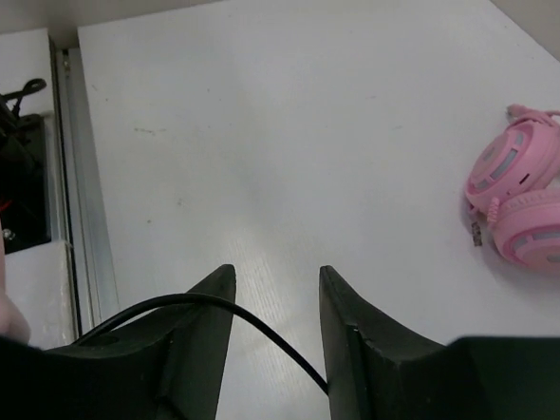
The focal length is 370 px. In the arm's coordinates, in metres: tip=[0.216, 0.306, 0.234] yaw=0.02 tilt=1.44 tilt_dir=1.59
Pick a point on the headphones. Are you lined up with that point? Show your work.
Headphones: pixel (535, 223)
Spot straight below the gripper: (279, 378)
Error right in the image ≈ 0.226 m
Error up in the image ≈ 0.115 m
Image right, in the arm's axes = (cos(yaw), sin(yaw)) = (cos(0.02), sin(0.02)) = (1.000, 0.020)
Image up, in the arm's axes = (-sin(yaw), cos(yaw)) = (-0.020, 1.000)
Move = error right × image right + error up × image up = 0.226 × (1.000, 0.020) + 0.115 × (-0.020, 1.000) = (0.224, 0.120) m
Goal = tip + move = (0.216, 0.306) + (0.224, 0.120) = (0.440, 0.426) m
Distance to move = √(0.224² + 0.120²) = 0.254 m
Lined up (within 0.02 m)? 0.254 ≥ 0.02, so no
